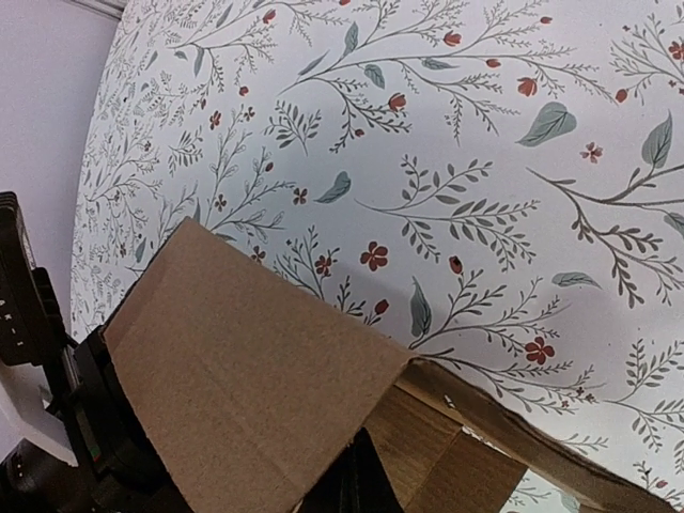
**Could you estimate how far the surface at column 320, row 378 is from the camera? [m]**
Maybe 0.075 m.

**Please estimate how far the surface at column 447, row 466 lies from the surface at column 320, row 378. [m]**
roughly 0.097 m

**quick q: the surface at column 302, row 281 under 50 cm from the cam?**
Yes.

